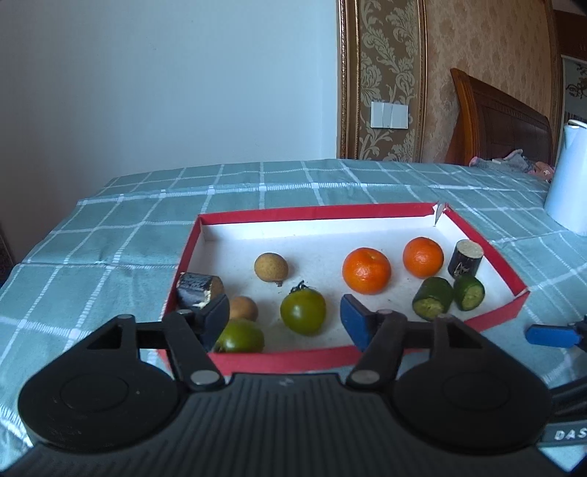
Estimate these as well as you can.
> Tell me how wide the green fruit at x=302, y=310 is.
33 millimetres
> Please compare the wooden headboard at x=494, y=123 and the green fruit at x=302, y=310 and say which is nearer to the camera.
The green fruit
